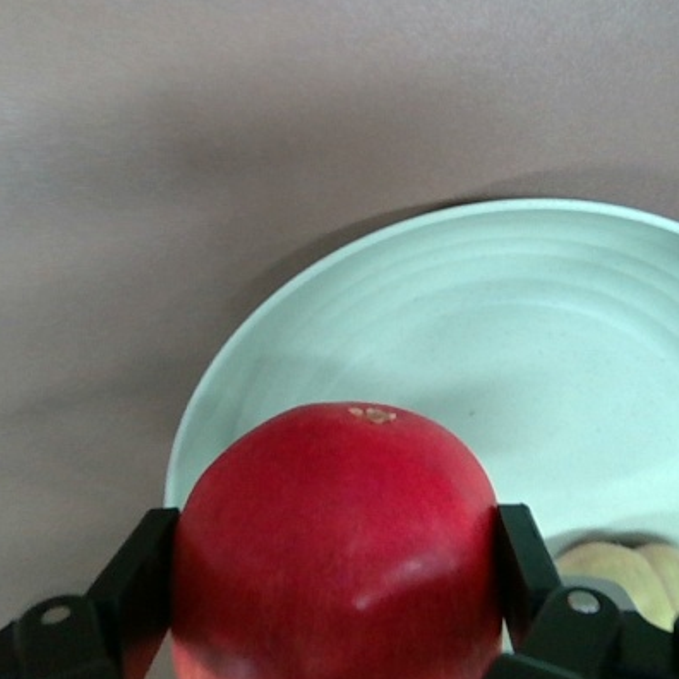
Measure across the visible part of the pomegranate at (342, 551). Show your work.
Physical size ~ 6.2 cm
Opposite edges: (175, 551), (491, 551)
Size in the image = 491 - 175 = 316 px
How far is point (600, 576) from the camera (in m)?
0.216
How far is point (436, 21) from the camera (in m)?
0.183
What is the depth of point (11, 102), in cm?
19.3
